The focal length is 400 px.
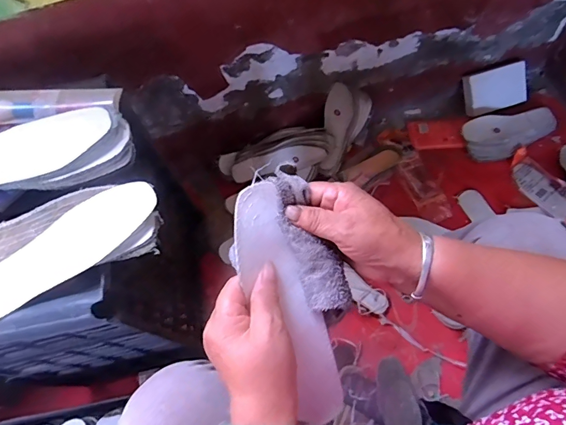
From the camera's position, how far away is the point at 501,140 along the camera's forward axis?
964mm

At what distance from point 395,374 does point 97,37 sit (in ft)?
2.590

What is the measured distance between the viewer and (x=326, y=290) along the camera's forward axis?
0.332 m

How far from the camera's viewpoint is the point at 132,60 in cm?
70.1

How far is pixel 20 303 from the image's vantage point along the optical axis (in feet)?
1.439

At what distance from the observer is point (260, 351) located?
0.289 metres

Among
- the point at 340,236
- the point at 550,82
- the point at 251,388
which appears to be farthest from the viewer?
the point at 550,82

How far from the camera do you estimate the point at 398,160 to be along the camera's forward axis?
3.166 feet

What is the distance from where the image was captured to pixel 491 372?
43.5 centimetres

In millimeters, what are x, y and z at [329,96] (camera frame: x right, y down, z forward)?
(110, -271, 942)

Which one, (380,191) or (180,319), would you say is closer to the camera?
(180,319)

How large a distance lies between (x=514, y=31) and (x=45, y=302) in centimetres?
105.9

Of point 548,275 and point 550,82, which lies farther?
point 550,82

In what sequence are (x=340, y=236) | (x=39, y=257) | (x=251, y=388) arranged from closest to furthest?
(x=251, y=388)
(x=340, y=236)
(x=39, y=257)

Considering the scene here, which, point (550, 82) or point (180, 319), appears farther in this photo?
point (550, 82)

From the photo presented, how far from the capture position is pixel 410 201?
0.909 m

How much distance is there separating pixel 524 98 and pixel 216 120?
782 millimetres

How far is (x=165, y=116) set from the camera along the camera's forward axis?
85.5 cm

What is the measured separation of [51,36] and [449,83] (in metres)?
0.877

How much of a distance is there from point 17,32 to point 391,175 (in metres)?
0.738

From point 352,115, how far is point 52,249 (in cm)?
68.5

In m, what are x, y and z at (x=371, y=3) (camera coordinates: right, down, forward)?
(0.166, -0.389, 0.742)

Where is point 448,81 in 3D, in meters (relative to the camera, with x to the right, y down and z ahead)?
(0.429, -0.340, 1.016)
